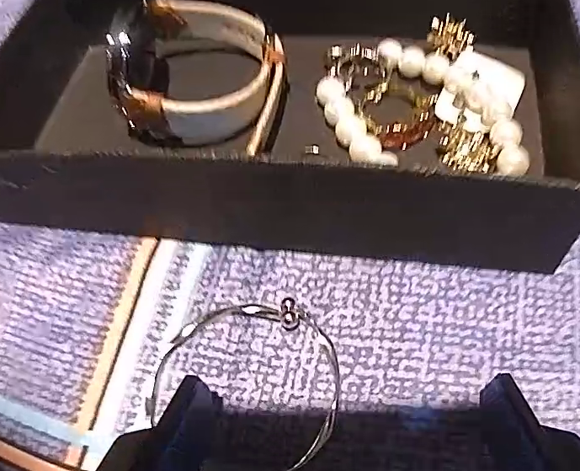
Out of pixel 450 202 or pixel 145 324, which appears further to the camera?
pixel 145 324

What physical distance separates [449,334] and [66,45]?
0.629ft

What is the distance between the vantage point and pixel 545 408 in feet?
0.373

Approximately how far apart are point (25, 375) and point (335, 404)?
0.096 metres

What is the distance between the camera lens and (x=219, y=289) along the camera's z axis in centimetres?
14.9

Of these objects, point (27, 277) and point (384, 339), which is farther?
point (27, 277)

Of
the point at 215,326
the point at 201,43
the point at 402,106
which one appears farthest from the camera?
the point at 201,43

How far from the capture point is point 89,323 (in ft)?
0.491

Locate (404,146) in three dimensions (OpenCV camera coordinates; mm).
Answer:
(35, -28, 157)

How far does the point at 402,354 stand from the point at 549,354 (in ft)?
0.128

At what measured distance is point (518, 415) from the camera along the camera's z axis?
0.296 feet

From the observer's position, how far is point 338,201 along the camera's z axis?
4.81 inches

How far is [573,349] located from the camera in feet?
0.390

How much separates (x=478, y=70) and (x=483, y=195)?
7.1cm

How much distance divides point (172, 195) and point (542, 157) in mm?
112

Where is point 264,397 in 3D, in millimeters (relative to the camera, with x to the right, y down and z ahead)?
(-7, 42, 131)

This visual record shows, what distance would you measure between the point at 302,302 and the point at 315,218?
26 millimetres

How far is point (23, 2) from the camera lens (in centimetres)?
24.5

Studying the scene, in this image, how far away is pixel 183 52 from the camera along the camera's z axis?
200 mm

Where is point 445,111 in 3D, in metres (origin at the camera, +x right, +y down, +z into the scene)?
(0.049, -0.040, 0.158)

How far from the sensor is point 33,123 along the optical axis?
189 mm

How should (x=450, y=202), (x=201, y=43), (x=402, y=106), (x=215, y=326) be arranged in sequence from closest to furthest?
(x=450, y=202) < (x=215, y=326) < (x=402, y=106) < (x=201, y=43)

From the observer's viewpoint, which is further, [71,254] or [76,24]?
[76,24]
